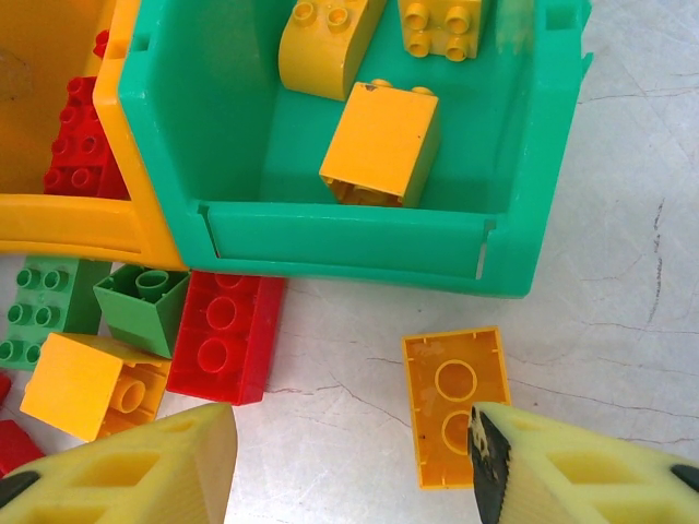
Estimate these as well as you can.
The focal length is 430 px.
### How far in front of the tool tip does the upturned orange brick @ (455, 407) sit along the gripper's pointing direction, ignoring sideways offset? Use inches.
1.4 inches

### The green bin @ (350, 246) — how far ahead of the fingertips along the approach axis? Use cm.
5.9 centimetres

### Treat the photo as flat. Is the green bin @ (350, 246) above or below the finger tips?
above

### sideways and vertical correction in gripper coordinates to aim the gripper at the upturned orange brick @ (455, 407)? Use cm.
3.4 centimetres to the right, 3.0 centimetres down

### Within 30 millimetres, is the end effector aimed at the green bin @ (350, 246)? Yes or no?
yes

